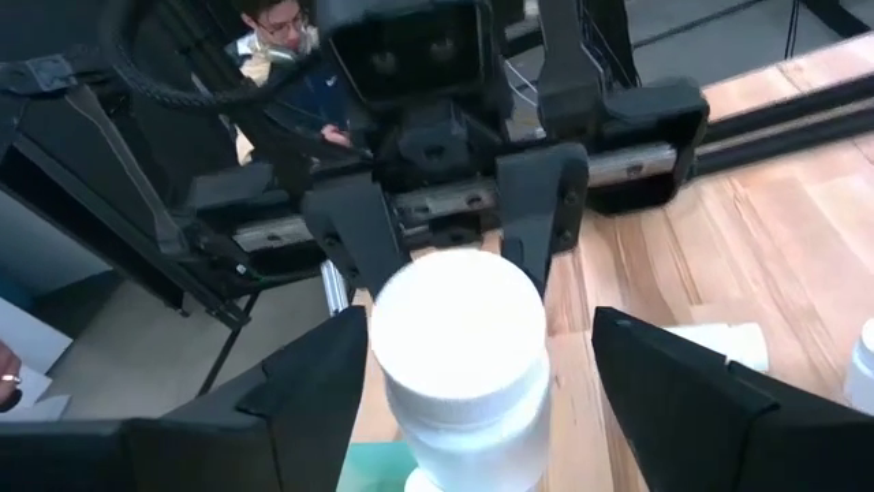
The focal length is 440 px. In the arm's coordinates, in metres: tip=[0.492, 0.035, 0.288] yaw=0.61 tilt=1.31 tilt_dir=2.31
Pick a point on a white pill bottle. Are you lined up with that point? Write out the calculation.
White pill bottle: at (459, 313)
Where the gripper would land if lowered vertically: (487, 321)
Gap right in the image ≈ 0.000 m
Gap up in the image ≈ -0.012 m
Image right, in the arm's axes = (cos(yaw), sin(yaw)) = (cos(0.61), sin(0.61)) = (0.820, 0.573)
Image up, in the arm's axes = (-sin(yaw), cos(yaw)) = (-0.573, 0.820)
Move = gap right * image right + gap up * image up = 0.000 * (0.820, 0.573) + (-0.012) * (-0.573, 0.820) = (0.007, -0.010) m
New position = tip + move = (0.492, 0.035) + (0.007, -0.010) = (0.499, 0.025) m
Length of the move = sqrt(0.007^2 + (-0.010)^2) = 0.012 m
Lined up (within 0.02 m)? 0.012 < 0.02, so yes
